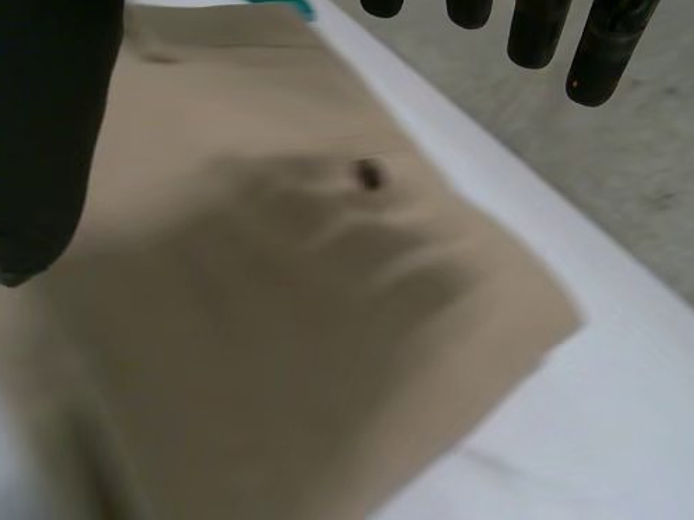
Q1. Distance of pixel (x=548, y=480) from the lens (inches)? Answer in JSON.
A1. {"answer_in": 9.8}

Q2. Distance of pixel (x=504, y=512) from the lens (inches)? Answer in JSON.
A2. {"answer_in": 8.7}

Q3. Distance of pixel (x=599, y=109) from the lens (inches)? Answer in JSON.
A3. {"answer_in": 25.0}

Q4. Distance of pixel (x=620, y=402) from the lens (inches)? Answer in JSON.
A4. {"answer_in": 13.5}

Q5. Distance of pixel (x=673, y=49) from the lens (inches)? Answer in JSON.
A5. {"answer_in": 22.9}

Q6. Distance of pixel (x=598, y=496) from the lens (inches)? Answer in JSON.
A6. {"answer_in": 10.2}

